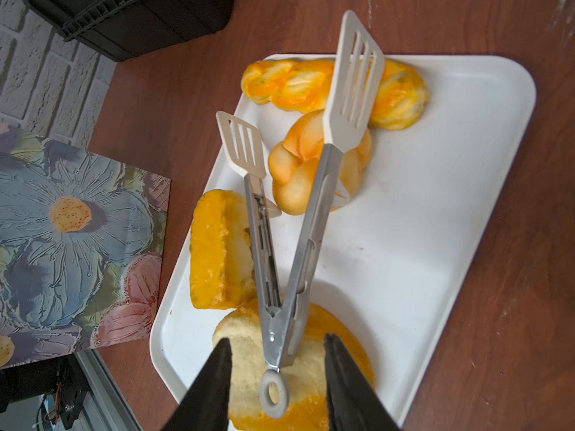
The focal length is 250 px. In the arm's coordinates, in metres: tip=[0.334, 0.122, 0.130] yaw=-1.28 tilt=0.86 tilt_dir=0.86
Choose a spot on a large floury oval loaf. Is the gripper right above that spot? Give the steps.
Large floury oval loaf: pixel (245, 362)
Spot straight below the gripper: (365, 311)
Gap right in the picture ≈ -0.075 m
Gap up in the picture ≈ -0.033 m
Picture right, in the arm's axes = (cos(yaw), sin(yaw)) = (cos(-1.28), sin(-1.28)) = (0.287, -0.958)
Picture up, in the arm's axes = (-sin(yaw), cos(yaw)) = (0.958, 0.287)
Move = gap right × picture right + gap up × picture up = -0.075 × (0.287, -0.958) + (-0.033) × (0.958, 0.287) = (-0.053, 0.062) m
Goal = tip + move = (0.334, 0.122) + (-0.053, 0.062) = (0.281, 0.184) m
Length of the move = √((-0.053)² + 0.062²) = 0.082 m
Lined up (within 0.02 m)? 0.082 ≥ 0.02, so no
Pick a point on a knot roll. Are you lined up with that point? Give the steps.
Knot roll: pixel (294, 162)
Spot straight below the gripper: (365, 311)
Gap right in the picture ≈ -0.044 m
Gap up in the picture ≈ 0.112 m
Picture right, in the arm's axes = (cos(yaw), sin(yaw)) = (cos(-1.28), sin(-1.28)) = (0.287, -0.958)
Picture up, in the arm's axes = (-sin(yaw), cos(yaw)) = (0.958, 0.287)
Move = gap right × picture right + gap up × picture up = -0.044 × (0.287, -0.958) + 0.112 × (0.958, 0.287) = (0.095, 0.074) m
Goal = tip + move = (0.334, 0.122) + (0.095, 0.074) = (0.429, 0.196) m
Length of the move = √(0.095² + 0.074²) = 0.120 m
Lined up (within 0.02 m)? 0.120 ≥ 0.02, so no
